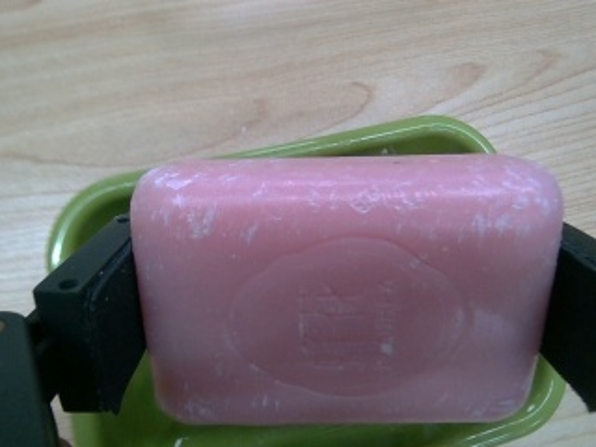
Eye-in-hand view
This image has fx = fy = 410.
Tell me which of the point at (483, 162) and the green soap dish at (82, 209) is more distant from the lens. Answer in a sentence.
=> Of the pair the point at (483, 162) and the green soap dish at (82, 209), the one farther out is the green soap dish at (82, 209).
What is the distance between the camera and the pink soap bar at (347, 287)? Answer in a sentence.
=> From the look of it, the pink soap bar at (347, 287) is 71 mm from the camera.
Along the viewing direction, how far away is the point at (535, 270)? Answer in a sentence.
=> The estimated depth of the point at (535, 270) from the camera is 72 mm.
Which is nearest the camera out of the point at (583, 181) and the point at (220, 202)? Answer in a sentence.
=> Between the point at (583, 181) and the point at (220, 202), the one more in the foreground is the point at (220, 202).
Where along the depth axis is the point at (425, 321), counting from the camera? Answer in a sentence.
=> Looking through the camera, the point at (425, 321) is about 74 mm away.
